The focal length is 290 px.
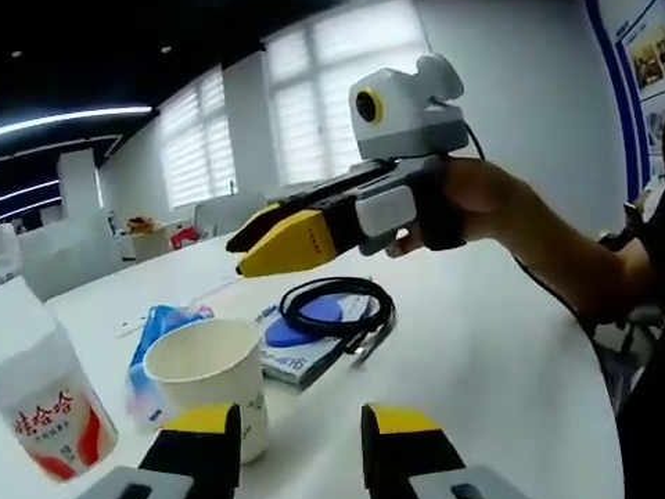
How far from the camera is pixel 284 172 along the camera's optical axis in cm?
288.1

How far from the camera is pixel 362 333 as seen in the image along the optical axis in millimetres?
263

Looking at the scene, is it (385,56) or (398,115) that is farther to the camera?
(385,56)

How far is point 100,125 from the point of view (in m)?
3.407

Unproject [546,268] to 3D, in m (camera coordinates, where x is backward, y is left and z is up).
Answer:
(-0.189, -0.172, -0.011)

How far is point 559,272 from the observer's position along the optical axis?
0.603 ft

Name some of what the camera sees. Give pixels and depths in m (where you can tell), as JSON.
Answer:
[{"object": "flat booklet", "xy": [302, 361], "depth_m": 0.236}, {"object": "paper cup", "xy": [208, 374]}, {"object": "blue packet", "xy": [155, 334]}, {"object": "black cable", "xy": [334, 308]}, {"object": "blue disc", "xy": [288, 333], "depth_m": 0.292}, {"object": "plastic bottle", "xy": [31, 363]}]

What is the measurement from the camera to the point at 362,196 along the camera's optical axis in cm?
14.5

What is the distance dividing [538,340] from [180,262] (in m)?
0.843

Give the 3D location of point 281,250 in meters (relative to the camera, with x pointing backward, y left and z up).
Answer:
(-0.131, 0.023, 0.000)

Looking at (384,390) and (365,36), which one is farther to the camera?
(365,36)

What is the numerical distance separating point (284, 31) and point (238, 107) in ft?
3.335

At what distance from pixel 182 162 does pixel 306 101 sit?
217.5 cm

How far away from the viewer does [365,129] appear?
0.203 metres

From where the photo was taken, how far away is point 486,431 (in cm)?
14.8

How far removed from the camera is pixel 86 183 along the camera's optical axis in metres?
3.893

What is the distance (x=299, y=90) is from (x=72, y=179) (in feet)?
14.565

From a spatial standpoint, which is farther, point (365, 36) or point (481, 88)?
point (365, 36)
